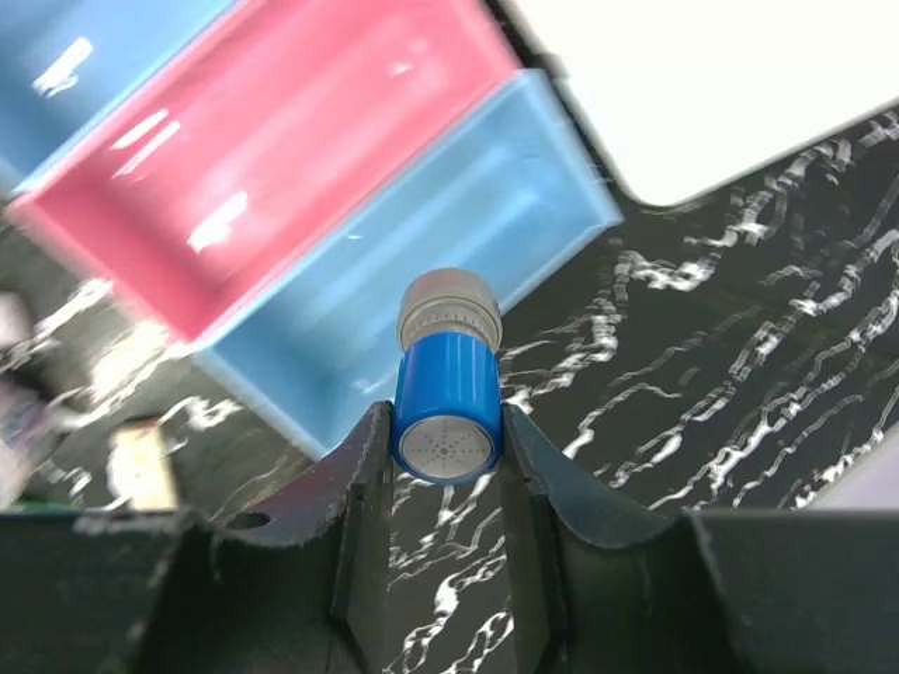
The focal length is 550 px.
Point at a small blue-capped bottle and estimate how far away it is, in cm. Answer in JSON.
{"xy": [447, 410], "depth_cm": 12.2}
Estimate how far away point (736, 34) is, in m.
0.228
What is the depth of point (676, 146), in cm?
26.5
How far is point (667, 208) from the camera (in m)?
0.330
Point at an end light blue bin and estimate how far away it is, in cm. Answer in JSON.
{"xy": [500, 200], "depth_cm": 29.7}
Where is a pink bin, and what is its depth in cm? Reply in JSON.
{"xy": [242, 155], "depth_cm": 25.6}
